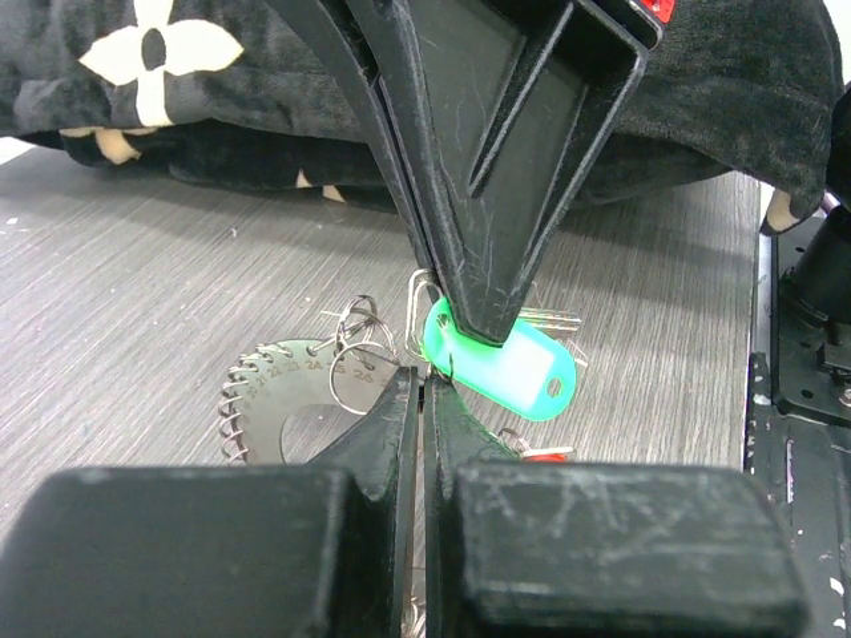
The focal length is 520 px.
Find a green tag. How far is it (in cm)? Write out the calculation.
Position in the image: (527, 375)
Opposite edges: (480, 392), (520, 320)
Apparent span = sqrt((520 - 480)^2 + (392 - 320)^2) = 82 px
Physical span ≈ 2.1 cm
Depth = focal length * physical span / apparent span = 520 * 2.1 / 82 = 13.3 cm
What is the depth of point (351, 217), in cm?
44.7
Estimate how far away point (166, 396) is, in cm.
32.3
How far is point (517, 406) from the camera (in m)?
0.132
